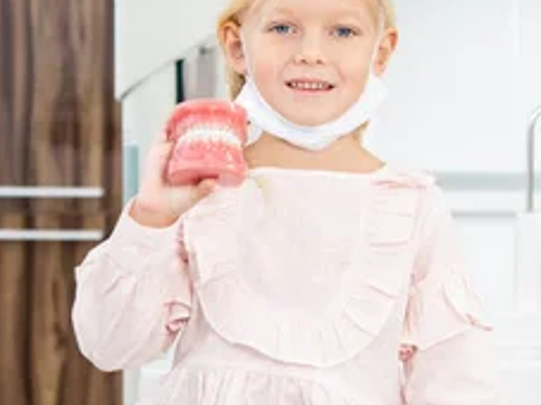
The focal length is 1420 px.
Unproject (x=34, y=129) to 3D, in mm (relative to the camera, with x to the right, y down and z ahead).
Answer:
(-477, -147, 2935)

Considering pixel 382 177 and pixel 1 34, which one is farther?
pixel 1 34

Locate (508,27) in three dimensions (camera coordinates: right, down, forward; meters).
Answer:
(0.61, -0.45, 3.64)

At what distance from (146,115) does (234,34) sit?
61.9 inches

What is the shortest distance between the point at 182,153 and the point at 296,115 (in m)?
0.17

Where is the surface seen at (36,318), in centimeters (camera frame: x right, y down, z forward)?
(-48, 24, 296)

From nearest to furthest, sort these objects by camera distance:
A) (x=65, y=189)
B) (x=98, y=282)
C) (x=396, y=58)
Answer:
1. (x=98, y=282)
2. (x=65, y=189)
3. (x=396, y=58)

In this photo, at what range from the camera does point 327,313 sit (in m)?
1.36

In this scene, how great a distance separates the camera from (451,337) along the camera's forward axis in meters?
1.38

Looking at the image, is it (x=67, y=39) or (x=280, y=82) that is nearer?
(x=280, y=82)

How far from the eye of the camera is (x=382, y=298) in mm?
1362

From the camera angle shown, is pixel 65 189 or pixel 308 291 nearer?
pixel 308 291

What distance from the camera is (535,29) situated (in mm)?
3641

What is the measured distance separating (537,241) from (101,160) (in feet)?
3.35

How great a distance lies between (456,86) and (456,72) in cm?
4

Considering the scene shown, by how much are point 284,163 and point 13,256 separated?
1632 mm

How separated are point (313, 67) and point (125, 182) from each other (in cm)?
158

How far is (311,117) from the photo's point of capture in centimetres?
138

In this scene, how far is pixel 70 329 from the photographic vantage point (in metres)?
2.93

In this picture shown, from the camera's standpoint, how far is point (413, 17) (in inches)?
143

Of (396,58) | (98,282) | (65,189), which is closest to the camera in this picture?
(98,282)

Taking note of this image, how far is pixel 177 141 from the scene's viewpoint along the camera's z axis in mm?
1262

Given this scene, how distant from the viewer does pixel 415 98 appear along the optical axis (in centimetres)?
365
